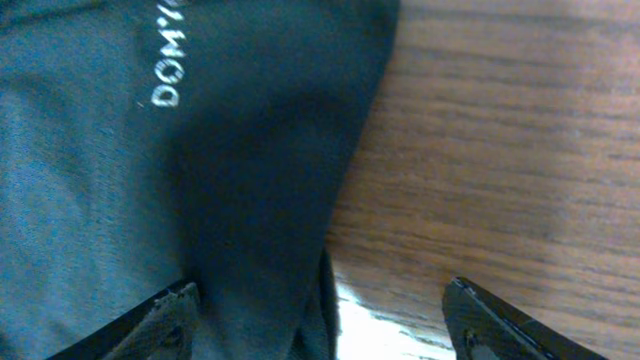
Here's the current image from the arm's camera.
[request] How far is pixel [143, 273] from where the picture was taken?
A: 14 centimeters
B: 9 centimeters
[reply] B
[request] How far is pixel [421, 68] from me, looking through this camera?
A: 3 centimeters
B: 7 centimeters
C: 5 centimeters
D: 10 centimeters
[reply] D
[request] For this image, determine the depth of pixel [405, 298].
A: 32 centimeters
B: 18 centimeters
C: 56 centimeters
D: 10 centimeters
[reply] D
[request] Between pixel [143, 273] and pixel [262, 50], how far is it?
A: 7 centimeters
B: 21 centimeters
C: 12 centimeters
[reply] A
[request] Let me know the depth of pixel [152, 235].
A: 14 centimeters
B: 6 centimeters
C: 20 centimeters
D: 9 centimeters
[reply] D
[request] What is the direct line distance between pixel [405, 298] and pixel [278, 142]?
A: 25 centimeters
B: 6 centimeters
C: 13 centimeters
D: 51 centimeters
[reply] B
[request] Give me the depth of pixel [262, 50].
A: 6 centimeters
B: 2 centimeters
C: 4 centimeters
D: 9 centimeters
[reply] D
